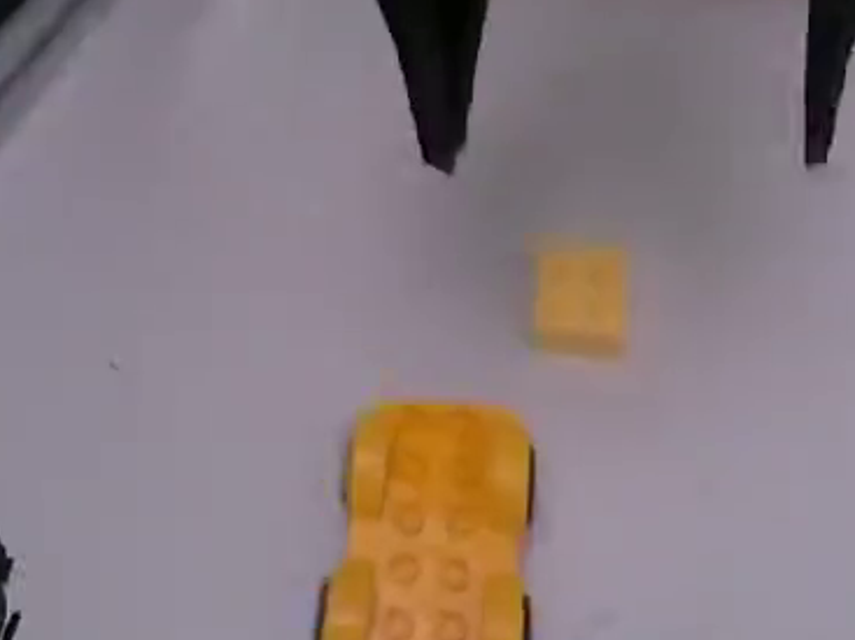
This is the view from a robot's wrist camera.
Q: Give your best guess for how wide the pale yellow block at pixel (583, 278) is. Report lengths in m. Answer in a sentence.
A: The real-world width of the pale yellow block at pixel (583, 278) is close to 0.033 meters.
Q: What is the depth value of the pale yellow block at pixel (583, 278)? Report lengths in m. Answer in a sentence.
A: The range from the camera to the pale yellow block at pixel (583, 278) is 0.335 meters.
